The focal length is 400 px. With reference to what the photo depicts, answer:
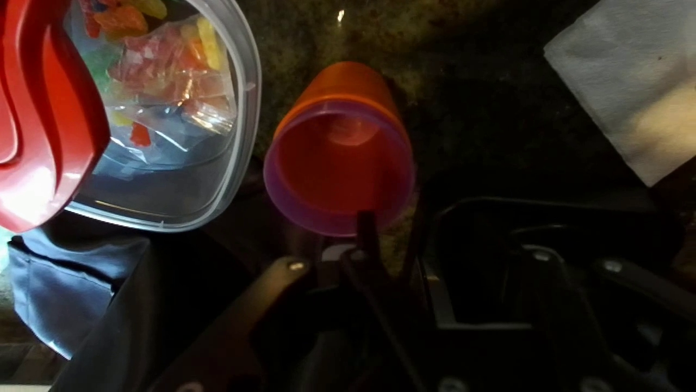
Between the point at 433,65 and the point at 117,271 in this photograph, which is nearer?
the point at 433,65

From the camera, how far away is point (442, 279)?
0.306 meters

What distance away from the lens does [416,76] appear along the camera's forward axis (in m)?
0.273

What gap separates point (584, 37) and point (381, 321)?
0.826 feet

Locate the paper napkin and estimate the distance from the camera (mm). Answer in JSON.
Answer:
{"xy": [614, 65], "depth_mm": 261}

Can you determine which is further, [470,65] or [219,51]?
[470,65]

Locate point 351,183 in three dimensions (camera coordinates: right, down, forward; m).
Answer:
(0.001, -0.009, 0.256)

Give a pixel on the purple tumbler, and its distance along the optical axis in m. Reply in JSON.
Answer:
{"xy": [340, 169], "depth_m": 0.263}

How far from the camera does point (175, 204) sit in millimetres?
259

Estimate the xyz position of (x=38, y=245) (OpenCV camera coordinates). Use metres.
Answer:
(-0.291, 0.045, 0.373)

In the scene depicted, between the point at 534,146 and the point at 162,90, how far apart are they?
0.855 ft

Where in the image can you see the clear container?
(249, 89)

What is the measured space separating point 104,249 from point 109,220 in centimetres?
10.0

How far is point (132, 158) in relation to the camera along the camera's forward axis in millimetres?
279

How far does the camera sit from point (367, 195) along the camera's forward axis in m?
0.245

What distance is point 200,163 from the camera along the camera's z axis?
0.862ft

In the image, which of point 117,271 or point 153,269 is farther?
point 117,271

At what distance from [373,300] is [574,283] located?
54 mm

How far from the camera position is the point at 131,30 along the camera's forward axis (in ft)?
0.816

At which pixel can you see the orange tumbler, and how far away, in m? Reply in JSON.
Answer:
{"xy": [348, 82], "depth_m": 0.218}

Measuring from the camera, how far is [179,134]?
245 millimetres
